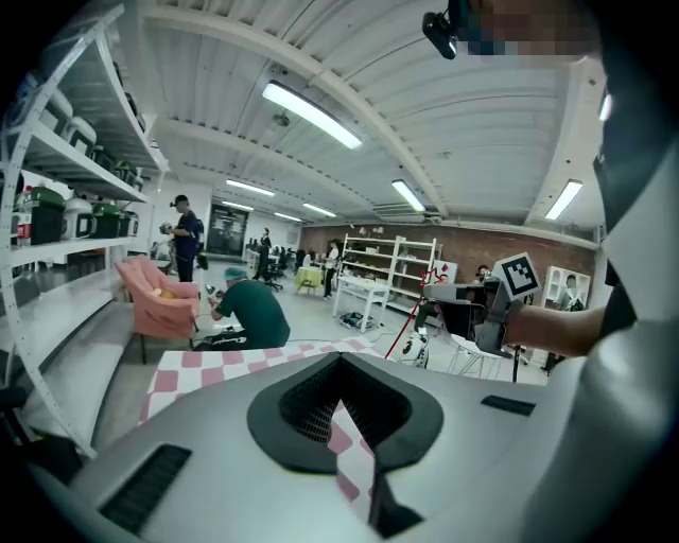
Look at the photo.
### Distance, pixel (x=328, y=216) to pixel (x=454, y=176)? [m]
4.56m

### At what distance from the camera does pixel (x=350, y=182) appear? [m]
3.50m

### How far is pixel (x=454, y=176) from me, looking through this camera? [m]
2.14m

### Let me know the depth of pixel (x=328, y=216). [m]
6.00m

